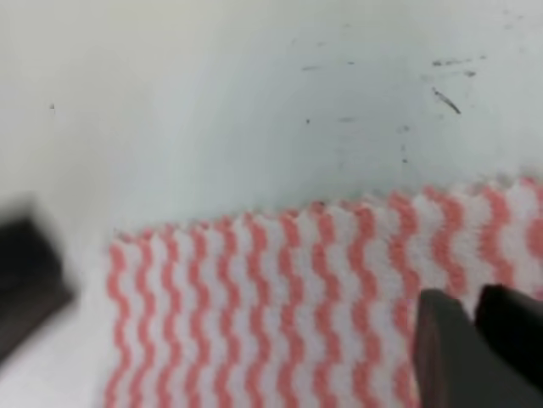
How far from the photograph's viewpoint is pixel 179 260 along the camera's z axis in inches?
8.34

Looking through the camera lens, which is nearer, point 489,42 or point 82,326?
point 489,42

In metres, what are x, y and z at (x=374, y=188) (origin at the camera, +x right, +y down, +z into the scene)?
(0.040, -0.011, 0.184)

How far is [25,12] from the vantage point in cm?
28.0

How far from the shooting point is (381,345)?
0.558ft

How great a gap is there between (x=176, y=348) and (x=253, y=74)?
0.115m

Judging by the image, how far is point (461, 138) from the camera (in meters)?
0.173

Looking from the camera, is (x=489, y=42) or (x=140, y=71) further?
(x=140, y=71)

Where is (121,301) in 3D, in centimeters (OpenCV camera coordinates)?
(-6.0, 3.5, 22.4)

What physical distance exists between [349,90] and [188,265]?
0.303ft

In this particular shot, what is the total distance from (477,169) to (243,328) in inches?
3.90

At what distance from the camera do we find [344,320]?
17.7cm

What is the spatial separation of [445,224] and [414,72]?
5.5 cm

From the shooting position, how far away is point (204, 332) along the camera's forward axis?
0.661 ft

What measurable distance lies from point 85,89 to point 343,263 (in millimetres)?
158

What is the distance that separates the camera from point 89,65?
0.835 ft

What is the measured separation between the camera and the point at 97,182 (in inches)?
9.62

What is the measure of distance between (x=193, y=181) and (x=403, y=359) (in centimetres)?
10.9

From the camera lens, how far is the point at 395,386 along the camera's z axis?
6.51 inches

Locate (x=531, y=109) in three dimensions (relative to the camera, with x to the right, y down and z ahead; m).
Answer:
(0.085, -0.035, 0.164)
